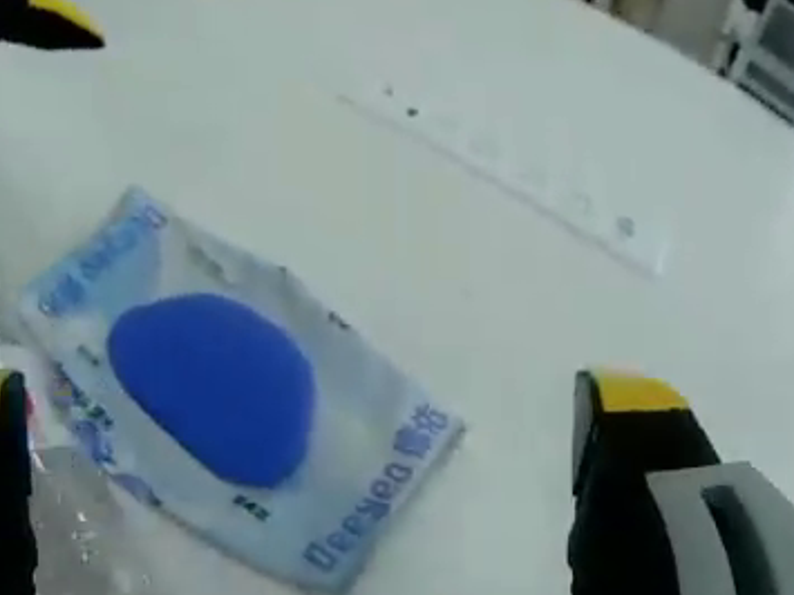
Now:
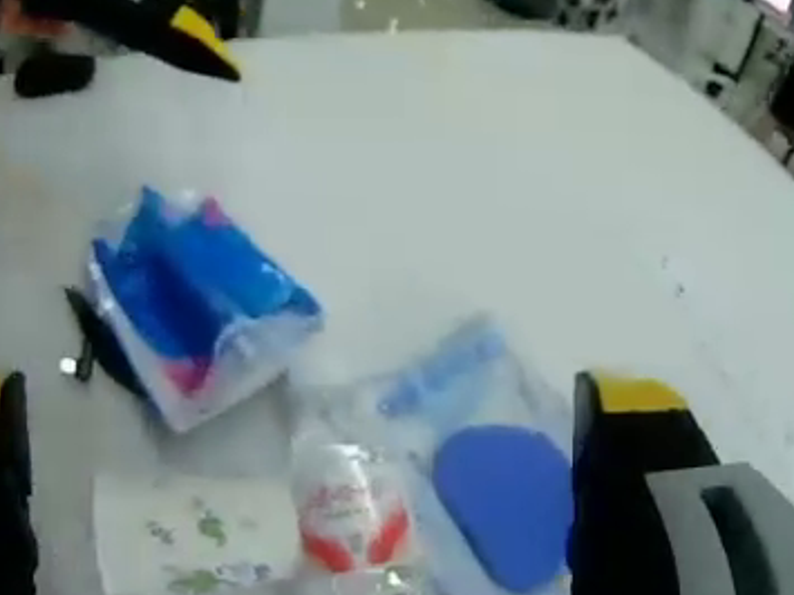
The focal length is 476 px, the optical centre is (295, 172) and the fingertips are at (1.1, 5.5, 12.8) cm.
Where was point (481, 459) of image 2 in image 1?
[160, 335]
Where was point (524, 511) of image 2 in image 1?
[232, 392]
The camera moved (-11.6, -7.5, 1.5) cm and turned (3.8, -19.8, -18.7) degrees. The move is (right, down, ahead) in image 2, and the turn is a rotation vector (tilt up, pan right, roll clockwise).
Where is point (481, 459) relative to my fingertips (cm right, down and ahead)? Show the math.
In image 1: (160, 335)
Lens distortion: too large to triangulate
Estimated depth: about 20.9 cm
Right of the camera: about 10.1 cm
Down from the camera: about 15.6 cm
From the fingertips = (right, down, depth) - fingertips = (10.1, 15.6, 20.9) - (1.1, 5.5, 12.8) = (9.0, 10.1, 8.1) cm
Is that point where the fingertips would close? no
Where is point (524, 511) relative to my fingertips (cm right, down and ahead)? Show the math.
In image 1: (232, 392)
Lens distortion: too large to triangulate
Estimated depth: about 18.2 cm
Right of the camera: about 12.1 cm
Down from the camera: about 17.9 cm
From the fingertips = (right, down, depth) - fingertips = (12.1, 17.9, 18.2) - (1.1, 5.5, 12.8) = (11.0, 12.4, 5.4) cm
Is that point where the fingertips would close? no
